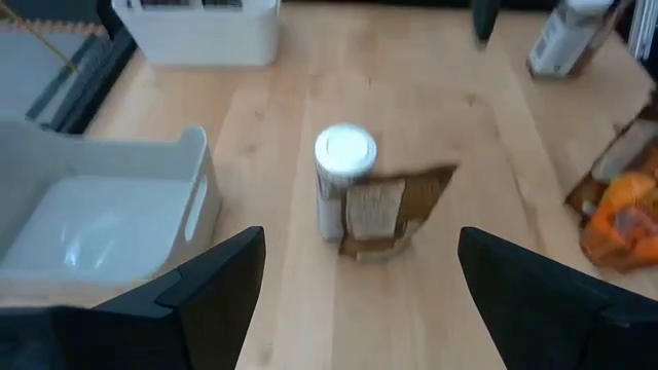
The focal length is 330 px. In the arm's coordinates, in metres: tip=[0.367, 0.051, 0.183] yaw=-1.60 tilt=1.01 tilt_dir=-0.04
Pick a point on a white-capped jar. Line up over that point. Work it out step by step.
White-capped jar: pixel (341, 180)
Spot straight below the gripper: (342, 361)
Error right in the picture ≈ -0.003 m
Error up in the picture ≈ 0.094 m
Picture right, in the arm's axes = (cos(yaw), sin(yaw)) = (cos(-1.60), sin(-1.60)) = (-0.029, -1.000)
Picture up, in the arm's axes = (-sin(yaw), cos(yaw)) = (1.000, -0.029)
Move = error right × picture right + error up × picture up = -0.003 × (-0.029, -1.000) + 0.094 × (1.000, -0.029) = (0.094, 0.000) m
New position = tip + move = (0.367, 0.051) + (0.094, 0.000) = (0.461, 0.051) m
Distance to move = √(0.094² + 0.000²) = 0.094 m
Lined up already (within 0.02 m)? 0.094 ≥ 0.02, so no
